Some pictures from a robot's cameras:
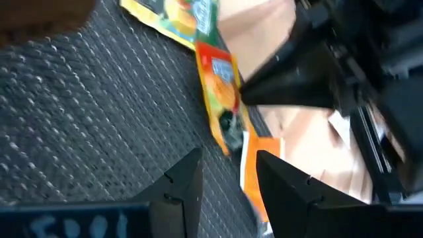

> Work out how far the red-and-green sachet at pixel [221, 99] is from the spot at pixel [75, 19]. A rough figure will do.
Approximately 10 cm
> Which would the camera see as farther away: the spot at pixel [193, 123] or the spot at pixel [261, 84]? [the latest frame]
The spot at pixel [261, 84]
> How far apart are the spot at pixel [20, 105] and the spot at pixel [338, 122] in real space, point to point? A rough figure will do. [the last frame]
Approximately 38 cm
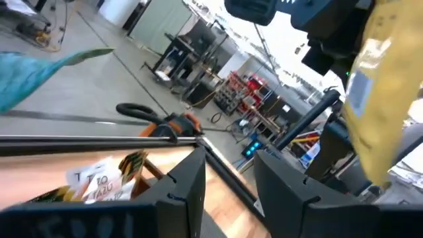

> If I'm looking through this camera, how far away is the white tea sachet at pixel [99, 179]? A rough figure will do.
Approximately 27 cm
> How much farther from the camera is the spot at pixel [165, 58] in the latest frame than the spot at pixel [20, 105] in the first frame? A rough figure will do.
440 cm
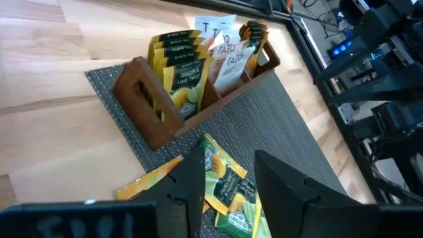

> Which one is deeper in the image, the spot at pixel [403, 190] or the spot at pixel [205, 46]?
The spot at pixel [403, 190]
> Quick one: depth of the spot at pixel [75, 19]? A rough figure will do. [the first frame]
Approximately 11 cm
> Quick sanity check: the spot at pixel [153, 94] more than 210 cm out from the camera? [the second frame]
Yes
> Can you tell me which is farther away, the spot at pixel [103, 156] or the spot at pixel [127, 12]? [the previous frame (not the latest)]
The spot at pixel [127, 12]
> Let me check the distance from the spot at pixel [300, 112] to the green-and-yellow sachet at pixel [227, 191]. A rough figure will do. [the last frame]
Approximately 30 cm
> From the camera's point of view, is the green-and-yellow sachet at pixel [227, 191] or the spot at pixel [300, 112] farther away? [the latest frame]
The spot at pixel [300, 112]
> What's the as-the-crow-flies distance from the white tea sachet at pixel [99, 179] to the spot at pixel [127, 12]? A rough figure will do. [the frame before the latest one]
Approximately 584 cm
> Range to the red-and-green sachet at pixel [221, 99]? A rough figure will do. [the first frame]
Approximately 16 cm
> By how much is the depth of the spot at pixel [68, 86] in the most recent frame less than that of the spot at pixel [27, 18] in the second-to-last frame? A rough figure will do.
240 cm
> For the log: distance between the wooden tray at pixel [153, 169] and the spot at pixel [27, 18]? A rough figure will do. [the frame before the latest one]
Approximately 338 cm
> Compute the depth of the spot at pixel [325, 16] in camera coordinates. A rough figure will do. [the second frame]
Approximately 14 cm
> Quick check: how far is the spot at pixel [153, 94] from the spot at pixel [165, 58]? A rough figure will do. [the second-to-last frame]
Approximately 120 cm
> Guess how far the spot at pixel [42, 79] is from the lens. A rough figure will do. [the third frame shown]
Approximately 18 cm
